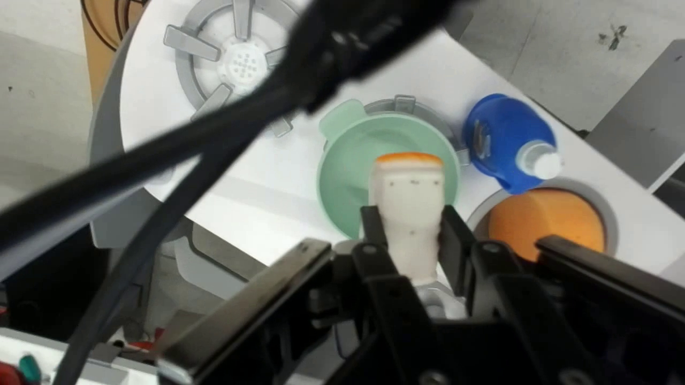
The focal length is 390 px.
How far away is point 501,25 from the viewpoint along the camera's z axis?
1.140 m

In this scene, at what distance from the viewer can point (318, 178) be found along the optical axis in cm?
32.2

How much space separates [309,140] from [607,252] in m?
0.336

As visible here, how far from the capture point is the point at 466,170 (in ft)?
1.286

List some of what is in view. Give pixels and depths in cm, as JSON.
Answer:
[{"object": "bottle", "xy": [503, 133], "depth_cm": 30.6}]

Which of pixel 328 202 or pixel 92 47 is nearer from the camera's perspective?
pixel 328 202

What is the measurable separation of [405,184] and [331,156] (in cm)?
17.5

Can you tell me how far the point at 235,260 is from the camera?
54.79 inches

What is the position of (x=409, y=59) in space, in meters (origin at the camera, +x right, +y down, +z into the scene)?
(0.062, -0.122, 0.359)

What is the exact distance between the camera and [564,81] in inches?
46.14

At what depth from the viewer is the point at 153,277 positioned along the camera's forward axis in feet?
4.894

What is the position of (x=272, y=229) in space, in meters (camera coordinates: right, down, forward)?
(-0.075, 0.039, 0.425)

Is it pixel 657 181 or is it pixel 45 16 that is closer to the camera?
pixel 657 181

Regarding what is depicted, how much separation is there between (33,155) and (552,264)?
5.464 ft

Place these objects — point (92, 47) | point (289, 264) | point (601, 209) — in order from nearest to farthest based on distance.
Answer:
point (289, 264) → point (601, 209) → point (92, 47)

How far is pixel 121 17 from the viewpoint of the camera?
969mm

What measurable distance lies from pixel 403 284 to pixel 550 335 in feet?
0.112

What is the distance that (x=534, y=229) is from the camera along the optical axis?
394 mm
